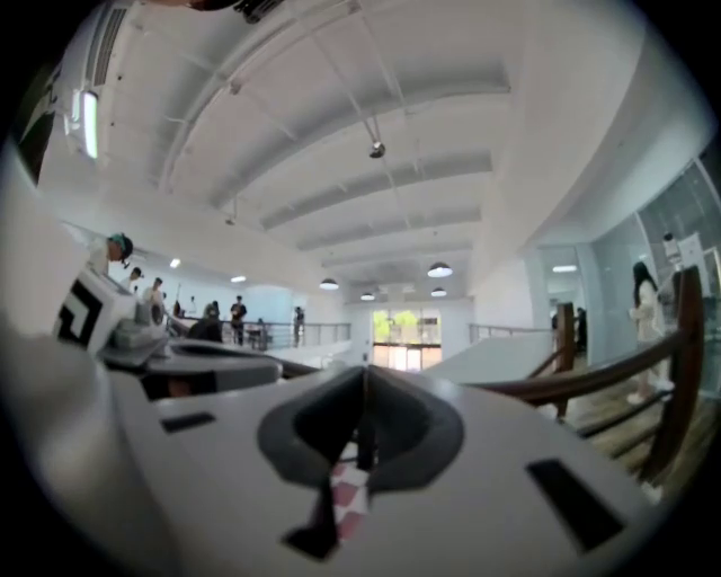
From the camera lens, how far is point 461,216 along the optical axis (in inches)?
154.84

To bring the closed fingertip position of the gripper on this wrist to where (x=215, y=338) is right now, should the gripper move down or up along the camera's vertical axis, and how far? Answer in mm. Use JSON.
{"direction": "down", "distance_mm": 211}

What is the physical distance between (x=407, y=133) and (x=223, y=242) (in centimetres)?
497.8

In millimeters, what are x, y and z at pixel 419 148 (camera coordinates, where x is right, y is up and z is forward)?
(938, 2296, 2328)

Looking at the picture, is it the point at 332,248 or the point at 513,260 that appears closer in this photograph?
the point at 513,260

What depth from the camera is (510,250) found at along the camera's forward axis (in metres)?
2.495

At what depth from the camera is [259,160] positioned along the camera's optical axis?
2426mm

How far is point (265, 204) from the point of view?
147.40 inches

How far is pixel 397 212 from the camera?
4.123m

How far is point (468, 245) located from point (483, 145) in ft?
11.758

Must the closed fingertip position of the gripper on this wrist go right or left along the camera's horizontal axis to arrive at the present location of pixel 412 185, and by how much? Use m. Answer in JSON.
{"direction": "right", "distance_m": 0.984}

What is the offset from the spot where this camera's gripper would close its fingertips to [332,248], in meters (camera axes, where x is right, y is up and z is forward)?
(-1.060, 1.305, 5.628)

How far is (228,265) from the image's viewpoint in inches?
158.65

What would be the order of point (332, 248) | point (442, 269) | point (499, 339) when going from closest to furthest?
point (499, 339)
point (442, 269)
point (332, 248)

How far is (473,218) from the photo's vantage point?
3817mm

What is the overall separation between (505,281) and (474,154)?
2.660 meters

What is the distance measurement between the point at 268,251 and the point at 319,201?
2.513 meters

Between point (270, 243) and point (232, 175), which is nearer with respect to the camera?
point (232, 175)

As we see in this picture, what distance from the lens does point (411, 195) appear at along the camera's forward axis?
3.443 m

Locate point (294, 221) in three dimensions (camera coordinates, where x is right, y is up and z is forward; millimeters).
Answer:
(-1945, 1780, 4420)

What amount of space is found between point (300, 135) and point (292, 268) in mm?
4343

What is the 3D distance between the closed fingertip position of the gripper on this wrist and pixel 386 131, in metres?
3.107

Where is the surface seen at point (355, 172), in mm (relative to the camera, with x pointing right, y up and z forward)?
(-165, 2200, 2990)

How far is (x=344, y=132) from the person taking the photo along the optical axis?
186.2 cm

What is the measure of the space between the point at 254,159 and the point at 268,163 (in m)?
0.373

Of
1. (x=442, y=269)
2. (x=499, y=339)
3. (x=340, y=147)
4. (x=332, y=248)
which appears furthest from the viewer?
(x=332, y=248)

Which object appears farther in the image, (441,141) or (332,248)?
(332,248)
